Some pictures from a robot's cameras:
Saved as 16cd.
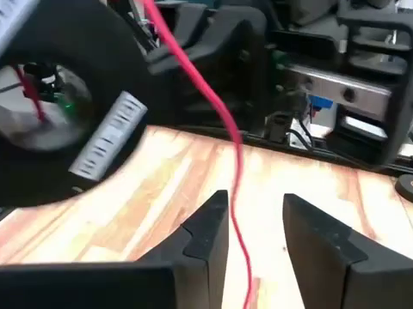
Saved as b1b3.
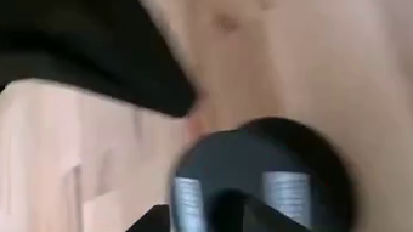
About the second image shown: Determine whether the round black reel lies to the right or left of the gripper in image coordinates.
Right
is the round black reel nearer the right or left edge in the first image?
Left
